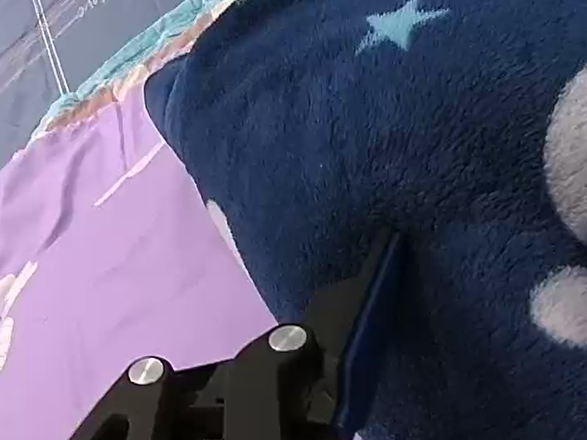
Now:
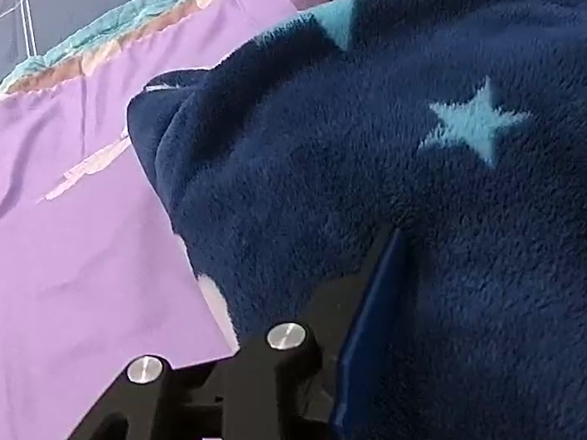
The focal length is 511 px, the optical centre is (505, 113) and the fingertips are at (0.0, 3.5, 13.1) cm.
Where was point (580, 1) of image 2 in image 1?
out of view
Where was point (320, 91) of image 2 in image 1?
[287, 28]
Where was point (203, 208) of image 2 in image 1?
[204, 142]
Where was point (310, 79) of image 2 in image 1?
[279, 21]
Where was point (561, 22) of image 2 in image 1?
out of view
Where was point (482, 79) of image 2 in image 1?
out of view
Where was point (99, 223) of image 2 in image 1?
[140, 214]
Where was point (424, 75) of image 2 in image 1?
[367, 0]
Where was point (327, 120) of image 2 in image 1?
[291, 48]
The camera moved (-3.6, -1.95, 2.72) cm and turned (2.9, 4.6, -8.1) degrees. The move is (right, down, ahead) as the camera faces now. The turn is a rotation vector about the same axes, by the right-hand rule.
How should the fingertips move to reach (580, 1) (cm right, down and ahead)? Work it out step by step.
Match in image 1: out of view, so can't triangulate
Estimated depth ≈ 15.8 cm
Right of the camera = (x - centre x) * depth / focal length = (580 - 505) * 15.8 / 511 = 2.3 cm
Down from the camera = (y - centre y) * depth / focal length = (1 - 113) * 15.8 / 511 = -3.5 cm
From the fingertips = (right, down, depth) - fingertips = (2.3, -3.5, 15.8) - (0.0, 3.5, 13.1) = (2.3, -7.0, 2.7) cm
Would the fingertips close on that exact spot? no
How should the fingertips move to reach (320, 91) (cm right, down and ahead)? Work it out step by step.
Match in image 1: (287, 28)
Lens distortion: too large to triangulate
Estimated depth ≈ 15.0 cm
Right of the camera ≈ -5.7 cm
Down from the camera ≈ -0.7 cm
From the fingertips = (right, down, depth) - fingertips = (-5.7, -0.7, 15.0) - (0.0, 3.5, 13.1) = (-5.7, -4.2, 1.9) cm
Would the fingertips close on that exact spot? no
